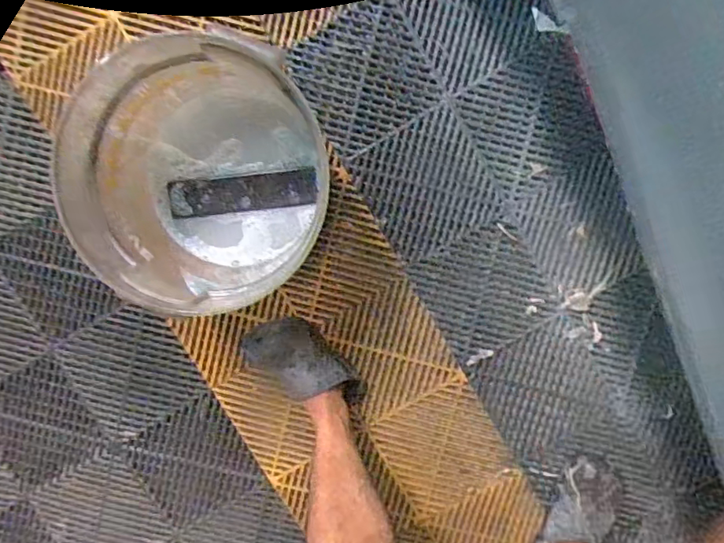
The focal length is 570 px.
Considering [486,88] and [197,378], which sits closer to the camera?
[486,88]

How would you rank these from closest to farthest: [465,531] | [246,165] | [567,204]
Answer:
[246,165], [567,204], [465,531]

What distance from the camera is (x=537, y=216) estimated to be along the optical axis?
2.965 ft

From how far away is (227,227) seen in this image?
832 mm

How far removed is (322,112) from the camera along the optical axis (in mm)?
863

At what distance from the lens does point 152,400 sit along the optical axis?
3.159 ft

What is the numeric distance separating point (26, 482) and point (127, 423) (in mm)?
194

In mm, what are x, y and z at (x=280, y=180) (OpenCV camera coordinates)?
(-119, -132, 823)

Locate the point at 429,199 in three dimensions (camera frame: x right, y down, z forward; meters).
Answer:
(0.107, -0.115, 0.901)

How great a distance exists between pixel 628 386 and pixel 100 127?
88.0 centimetres

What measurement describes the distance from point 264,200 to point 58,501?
0.625 meters

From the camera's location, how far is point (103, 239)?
651 millimetres

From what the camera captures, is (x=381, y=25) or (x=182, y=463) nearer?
(x=381, y=25)

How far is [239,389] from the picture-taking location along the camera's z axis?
37.91 inches

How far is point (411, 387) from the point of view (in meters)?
0.973

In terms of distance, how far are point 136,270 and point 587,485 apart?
786 millimetres

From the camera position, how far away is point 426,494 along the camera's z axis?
995 mm

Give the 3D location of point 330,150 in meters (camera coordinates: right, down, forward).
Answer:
(-0.049, -0.187, 0.876)

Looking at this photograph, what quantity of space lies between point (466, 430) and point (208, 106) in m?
0.668

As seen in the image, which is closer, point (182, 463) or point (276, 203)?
point (276, 203)

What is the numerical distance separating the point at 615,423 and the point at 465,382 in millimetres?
260

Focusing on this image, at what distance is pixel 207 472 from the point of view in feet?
3.215

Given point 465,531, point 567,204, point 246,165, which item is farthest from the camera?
point 465,531
